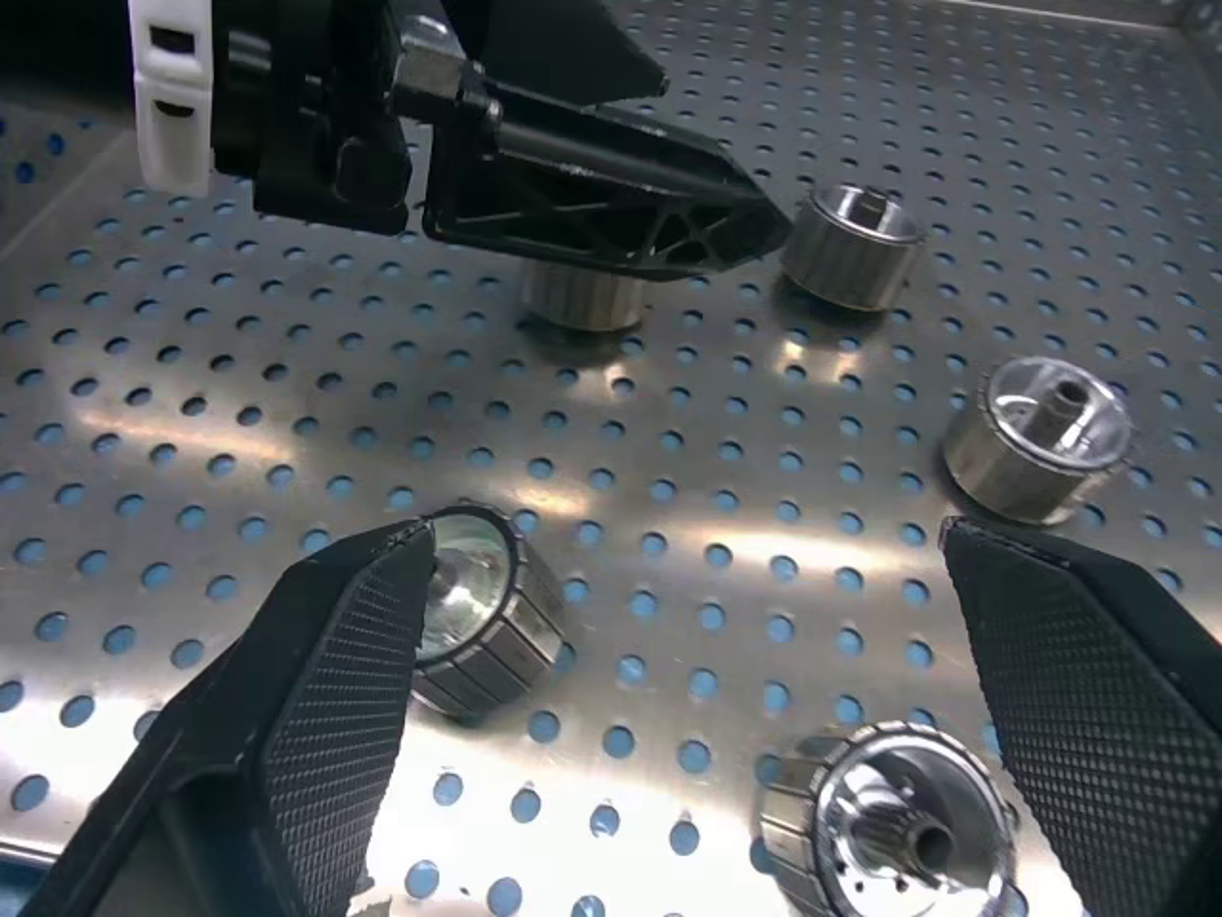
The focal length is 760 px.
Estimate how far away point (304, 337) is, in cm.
21.5
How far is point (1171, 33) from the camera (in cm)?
36.1
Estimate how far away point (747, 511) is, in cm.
18.8
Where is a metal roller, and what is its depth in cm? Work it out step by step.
Pixel: (1041, 434)
Edges: (973, 500), (1095, 378)
Span in pixels = sqrt((1095 - 973)^2 + (500 - 378)^2) = 173 px
True span ≈ 4.2 cm
Distance = focal length * true span / span in pixels = 760 * 4.2 / 173 = 18.5 cm
